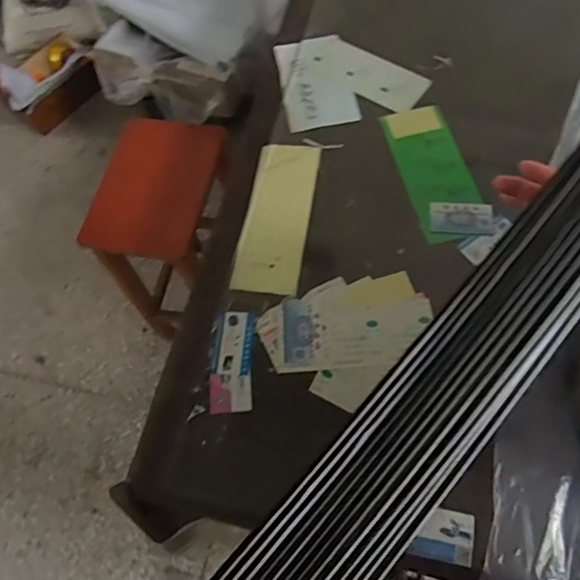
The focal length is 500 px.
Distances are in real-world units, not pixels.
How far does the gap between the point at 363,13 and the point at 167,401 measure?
0.92 m

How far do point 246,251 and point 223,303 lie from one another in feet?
0.29

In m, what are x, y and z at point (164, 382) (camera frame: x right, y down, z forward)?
(-0.172, 0.127, 0.686)

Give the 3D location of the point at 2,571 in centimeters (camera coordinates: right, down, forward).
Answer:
(-76.4, 74.7, 133.7)

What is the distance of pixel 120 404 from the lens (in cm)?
150.3

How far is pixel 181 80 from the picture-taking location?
154.5cm

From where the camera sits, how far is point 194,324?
2.346 feet

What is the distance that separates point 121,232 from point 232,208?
339 millimetres

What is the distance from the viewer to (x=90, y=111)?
1977 mm

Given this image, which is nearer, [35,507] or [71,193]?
[35,507]

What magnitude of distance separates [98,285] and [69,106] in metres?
0.80

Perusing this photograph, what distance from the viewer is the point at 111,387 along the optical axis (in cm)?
152.4

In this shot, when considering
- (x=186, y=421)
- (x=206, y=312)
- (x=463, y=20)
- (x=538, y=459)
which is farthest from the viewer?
(x=463, y=20)

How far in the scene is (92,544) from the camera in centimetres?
134.4

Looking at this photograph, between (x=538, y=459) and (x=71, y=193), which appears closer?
(x=538, y=459)

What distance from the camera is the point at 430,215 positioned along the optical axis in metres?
0.75

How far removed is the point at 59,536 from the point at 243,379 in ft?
3.42

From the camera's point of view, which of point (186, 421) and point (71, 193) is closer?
point (186, 421)

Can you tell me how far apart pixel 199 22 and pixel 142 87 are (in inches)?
10.72

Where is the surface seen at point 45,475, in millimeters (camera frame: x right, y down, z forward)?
(-700, 531, 1442)

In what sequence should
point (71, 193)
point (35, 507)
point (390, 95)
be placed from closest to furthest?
point (390, 95) < point (35, 507) < point (71, 193)

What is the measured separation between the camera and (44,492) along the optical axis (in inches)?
55.99

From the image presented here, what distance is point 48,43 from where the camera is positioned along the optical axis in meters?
2.12
